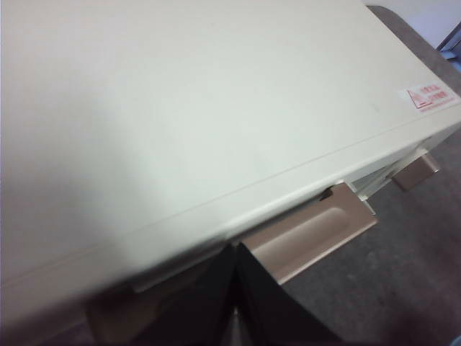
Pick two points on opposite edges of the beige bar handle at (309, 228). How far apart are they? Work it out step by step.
True size ≈ 2.3 cm
Edge pixels: (298, 211), (326, 255)
Apparent size = √((326 − 298)² + (255 − 211)²) = 52 px
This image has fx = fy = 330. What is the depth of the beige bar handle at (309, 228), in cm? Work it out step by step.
Depth = focal length × true size / apparent size = 330 × 2.3 / 52 = 14.6 cm
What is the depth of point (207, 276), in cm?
9.5
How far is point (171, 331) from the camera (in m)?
0.071
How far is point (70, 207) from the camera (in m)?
0.115
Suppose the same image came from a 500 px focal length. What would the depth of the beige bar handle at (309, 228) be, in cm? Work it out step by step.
Depth = focal length × true size / apparent size = 500 × 2.3 / 52 = 22.1 cm
